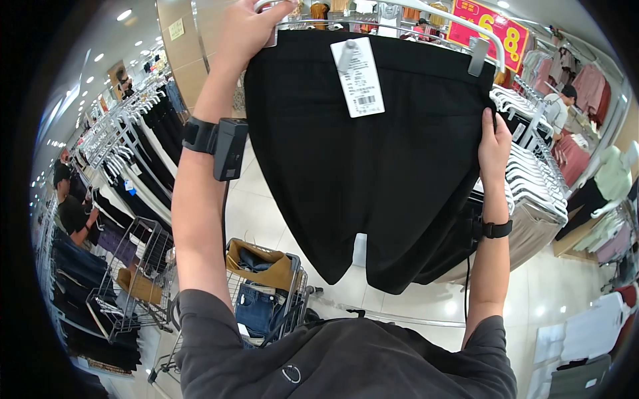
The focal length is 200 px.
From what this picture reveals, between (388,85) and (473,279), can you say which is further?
(473,279)

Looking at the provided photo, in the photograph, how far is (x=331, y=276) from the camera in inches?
32.06

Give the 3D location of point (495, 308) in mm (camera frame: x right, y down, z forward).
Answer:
(282, 188, 261)

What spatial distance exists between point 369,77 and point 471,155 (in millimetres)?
213

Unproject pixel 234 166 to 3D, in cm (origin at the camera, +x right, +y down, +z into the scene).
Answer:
(-11.6, -4.4, 19.4)

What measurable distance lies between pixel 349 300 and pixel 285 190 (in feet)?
4.376

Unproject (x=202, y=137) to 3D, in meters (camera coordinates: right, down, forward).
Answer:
(-0.154, -0.076, 0.176)

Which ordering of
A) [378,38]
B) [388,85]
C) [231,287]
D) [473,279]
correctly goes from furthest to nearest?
1. [231,287]
2. [473,279]
3. [388,85]
4. [378,38]

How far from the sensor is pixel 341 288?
4.877ft

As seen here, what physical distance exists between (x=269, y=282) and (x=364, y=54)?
2.624ft

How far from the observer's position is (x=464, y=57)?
183 mm

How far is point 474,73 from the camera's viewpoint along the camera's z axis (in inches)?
7.62

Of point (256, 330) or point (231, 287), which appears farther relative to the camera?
point (231, 287)

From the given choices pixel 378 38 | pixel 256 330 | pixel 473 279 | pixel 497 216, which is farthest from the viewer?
pixel 256 330

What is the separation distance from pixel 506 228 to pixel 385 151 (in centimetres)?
25.3

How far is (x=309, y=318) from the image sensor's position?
1.285 meters

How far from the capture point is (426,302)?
4.854ft

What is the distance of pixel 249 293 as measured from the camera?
0.868m

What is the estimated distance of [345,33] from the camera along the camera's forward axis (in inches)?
6.93

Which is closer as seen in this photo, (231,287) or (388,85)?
(388,85)

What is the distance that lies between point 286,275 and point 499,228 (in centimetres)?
77.8

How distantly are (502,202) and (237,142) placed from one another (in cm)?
38.0

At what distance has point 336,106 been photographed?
24.3cm
